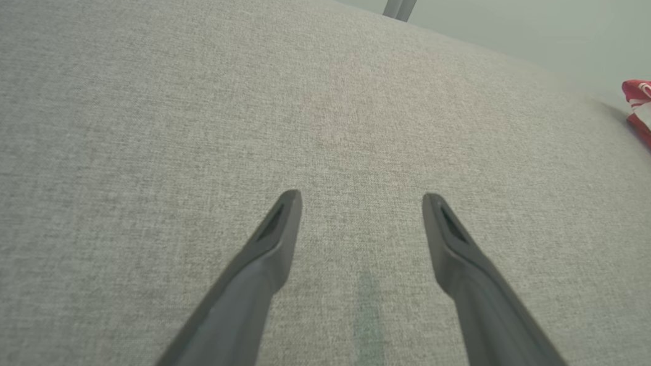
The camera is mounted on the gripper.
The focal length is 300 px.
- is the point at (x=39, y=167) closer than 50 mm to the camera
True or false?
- false
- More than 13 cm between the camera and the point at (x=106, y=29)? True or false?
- true
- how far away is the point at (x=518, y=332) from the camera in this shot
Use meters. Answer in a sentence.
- Looking through the camera, the point at (x=518, y=332) is about 0.055 m away.
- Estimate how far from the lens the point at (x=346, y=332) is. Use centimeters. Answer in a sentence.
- The range from the camera to the point at (x=346, y=332) is 11.9 cm.
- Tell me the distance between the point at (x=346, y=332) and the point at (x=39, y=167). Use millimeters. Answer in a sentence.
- The point at (x=39, y=167) lies at a distance from the point at (x=346, y=332) of about 141 mm.
